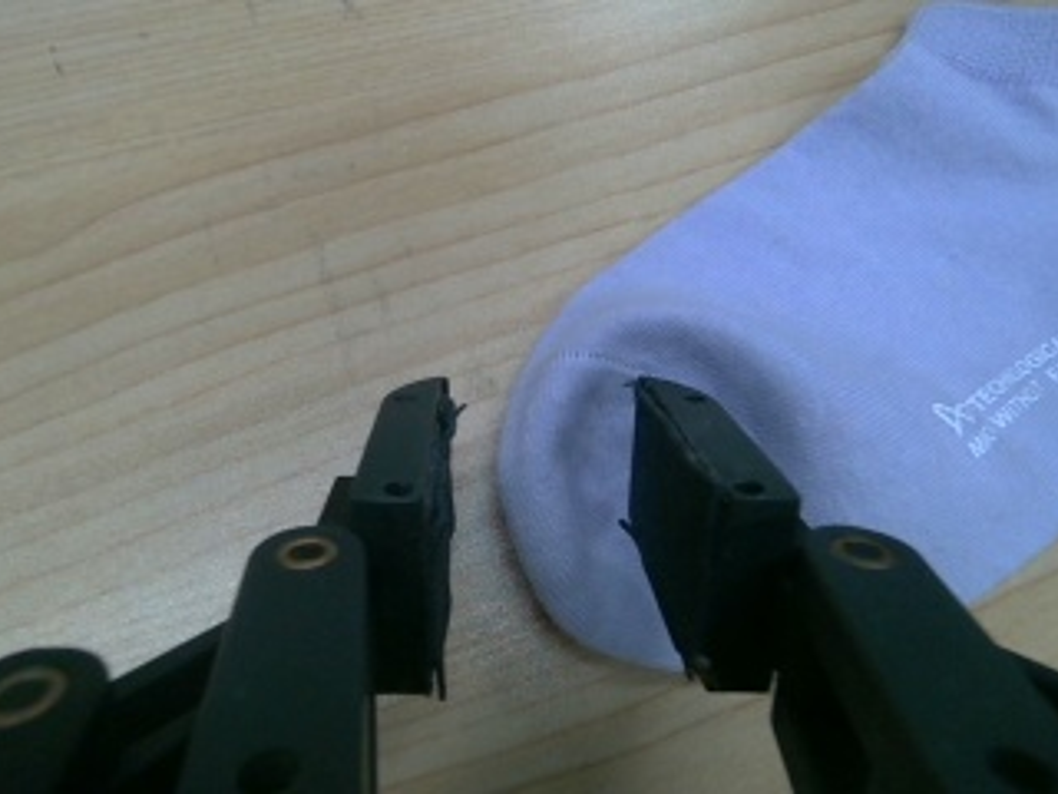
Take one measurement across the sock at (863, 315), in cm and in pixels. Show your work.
Real span ~ 8.2 cm
Edges: (749, 175), (1047, 542)
Apparent span = sqrt((1047 - 749)**2 + (542 - 175)**2) = 473 px
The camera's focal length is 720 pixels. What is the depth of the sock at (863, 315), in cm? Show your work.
Distance = focal length * real span / apparent span = 720 * 8.2 / 473 = 12.5 cm
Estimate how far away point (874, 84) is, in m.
0.145
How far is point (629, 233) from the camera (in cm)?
14.0
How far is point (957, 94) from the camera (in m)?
0.146
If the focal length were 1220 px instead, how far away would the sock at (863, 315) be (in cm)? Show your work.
Distance = focal length * real span / apparent span = 1220 * 8.2 / 473 = 21.2 cm
